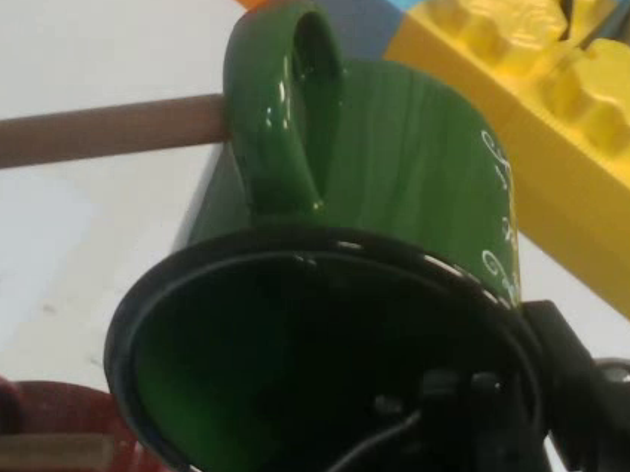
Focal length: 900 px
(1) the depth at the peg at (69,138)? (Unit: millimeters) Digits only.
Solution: 175
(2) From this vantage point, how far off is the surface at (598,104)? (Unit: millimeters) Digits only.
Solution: 914
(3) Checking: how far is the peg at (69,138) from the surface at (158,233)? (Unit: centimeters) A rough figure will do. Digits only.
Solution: 37
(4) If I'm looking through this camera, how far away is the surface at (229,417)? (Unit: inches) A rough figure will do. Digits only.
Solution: 8
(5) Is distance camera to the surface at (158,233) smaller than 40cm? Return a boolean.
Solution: false
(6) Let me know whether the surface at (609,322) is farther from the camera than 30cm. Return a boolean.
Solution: true
